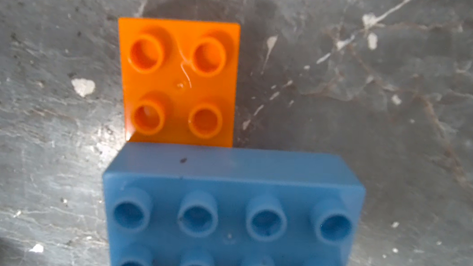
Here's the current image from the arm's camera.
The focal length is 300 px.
- Am I right that the orange brick near [178, 57] is wider than 6.8 cm? (Y/N)
= N
- Can you tell how far the orange brick near [178, 57] is from the camera, in centimeters? Leave out the unit.
= 8.0
